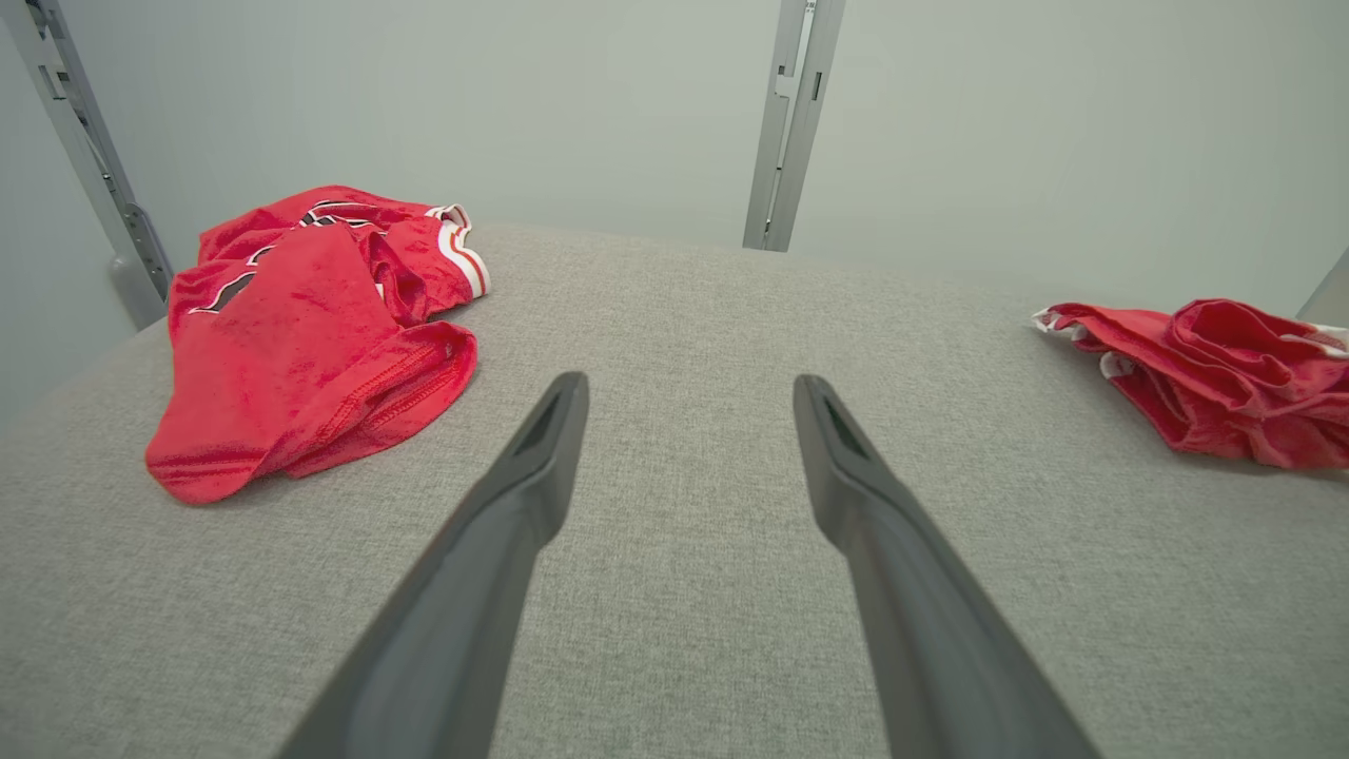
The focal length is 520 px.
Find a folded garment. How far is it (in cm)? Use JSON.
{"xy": [1212, 380], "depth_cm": 25.7}
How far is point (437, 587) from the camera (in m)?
0.06
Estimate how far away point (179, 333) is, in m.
0.28
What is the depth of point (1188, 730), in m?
0.17
